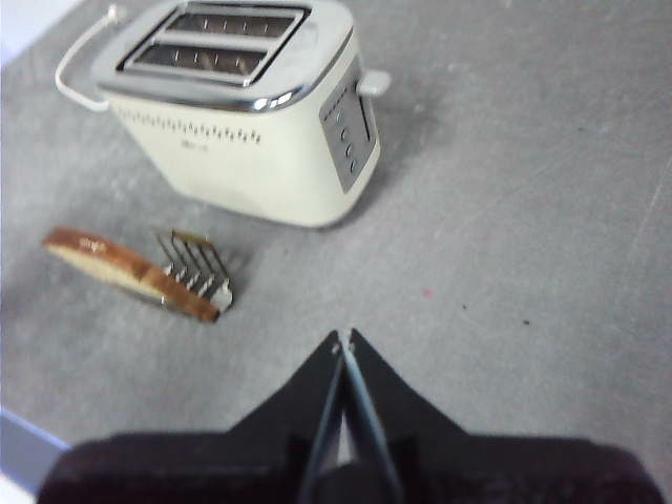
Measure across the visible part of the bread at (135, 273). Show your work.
Physical span ≈ 15.6 cm
Endpoints: (47, 236), (214, 306)
Span in pixels = √((214 − 47)² + (306 − 236)²) = 181 px
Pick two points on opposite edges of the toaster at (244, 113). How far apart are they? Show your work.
Physical span ≈ 25.1 cm
Endpoints: (114, 113), (373, 113)
Span in pixels = 373 − 114 = 259 px
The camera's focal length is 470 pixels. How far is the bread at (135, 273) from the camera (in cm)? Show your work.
Depth = focal length × physical span ÷ span in pixels = 470 × 15.6 ÷ 181 = 40.5 cm
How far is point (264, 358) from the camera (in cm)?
44.2
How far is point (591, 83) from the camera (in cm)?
55.1
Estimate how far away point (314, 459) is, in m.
0.08
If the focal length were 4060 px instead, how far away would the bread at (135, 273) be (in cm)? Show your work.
Depth = focal length × physical span ÷ span in pixels = 4060 × 15.6 ÷ 181 = 349.9 cm
